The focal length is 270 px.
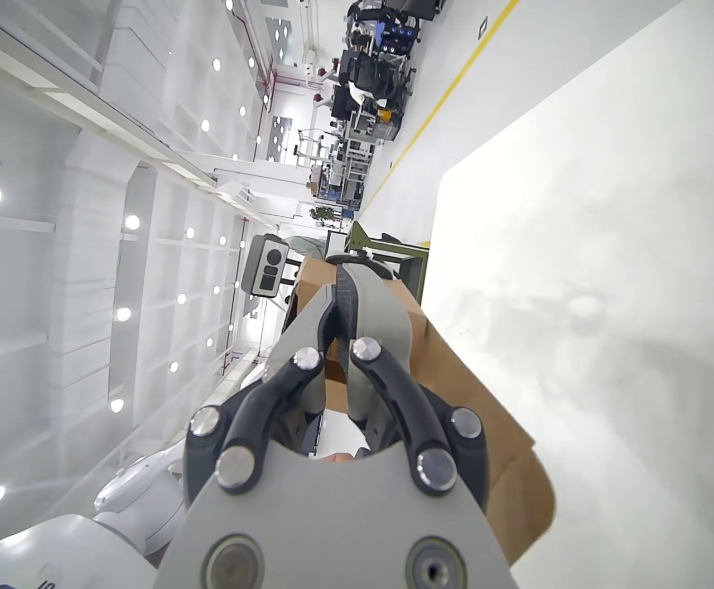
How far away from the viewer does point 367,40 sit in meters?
2.828

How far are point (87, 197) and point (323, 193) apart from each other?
3.110 meters

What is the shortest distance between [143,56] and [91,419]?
5.067 meters

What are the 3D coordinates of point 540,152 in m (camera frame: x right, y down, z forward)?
(0.246, -0.170, 0.336)

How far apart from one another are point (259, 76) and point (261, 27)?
0.863m

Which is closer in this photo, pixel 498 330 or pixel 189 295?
pixel 498 330

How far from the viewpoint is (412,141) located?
8.101ft

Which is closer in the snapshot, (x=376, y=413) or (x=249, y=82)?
(x=376, y=413)

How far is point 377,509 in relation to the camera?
0.164 ft

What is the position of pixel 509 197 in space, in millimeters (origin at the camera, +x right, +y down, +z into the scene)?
(231, -125, 387)

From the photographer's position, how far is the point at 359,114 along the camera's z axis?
2.836 metres

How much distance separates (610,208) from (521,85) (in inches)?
52.22

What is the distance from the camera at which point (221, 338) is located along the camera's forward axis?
5886 mm

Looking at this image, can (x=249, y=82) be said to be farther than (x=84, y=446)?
Yes

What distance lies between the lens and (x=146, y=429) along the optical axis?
4.157 m

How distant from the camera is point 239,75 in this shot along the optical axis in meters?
4.881

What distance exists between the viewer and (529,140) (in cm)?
35.9
